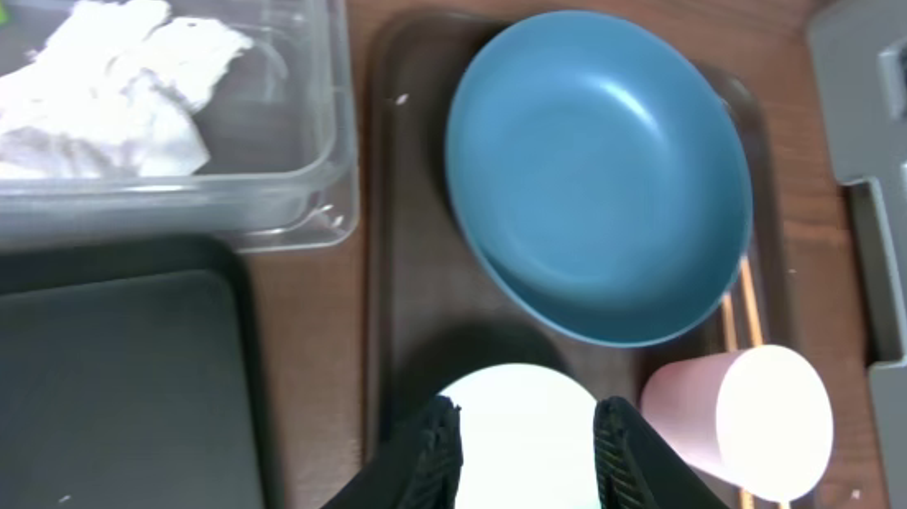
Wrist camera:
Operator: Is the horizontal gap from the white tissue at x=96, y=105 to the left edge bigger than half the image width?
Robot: no
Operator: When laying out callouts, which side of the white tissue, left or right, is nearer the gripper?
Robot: right
